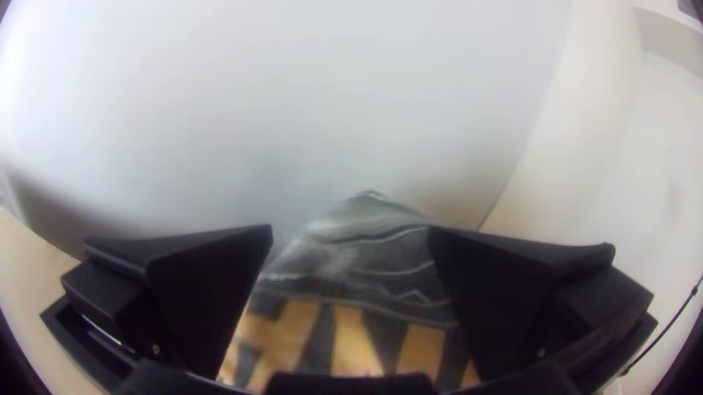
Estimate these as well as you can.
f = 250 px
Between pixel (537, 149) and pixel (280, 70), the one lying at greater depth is pixel (537, 149).
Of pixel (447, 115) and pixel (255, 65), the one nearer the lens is pixel (255, 65).
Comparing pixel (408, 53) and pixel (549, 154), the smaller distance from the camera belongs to pixel (408, 53).
